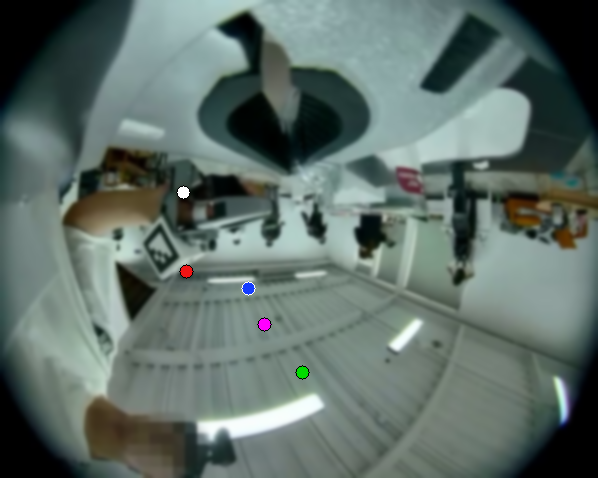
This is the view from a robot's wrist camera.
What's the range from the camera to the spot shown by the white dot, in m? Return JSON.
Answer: {"answer_m": 0.15}
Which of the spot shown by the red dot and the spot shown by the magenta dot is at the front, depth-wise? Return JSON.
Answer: {"answer": "spot shown by the magenta dot"}
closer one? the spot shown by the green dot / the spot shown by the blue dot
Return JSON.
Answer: {"answer": "spot shown by the green dot"}
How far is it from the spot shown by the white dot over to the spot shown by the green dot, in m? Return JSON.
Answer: {"answer_m": 2.25}
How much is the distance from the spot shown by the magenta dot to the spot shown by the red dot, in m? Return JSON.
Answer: {"answer_m": 2.97}
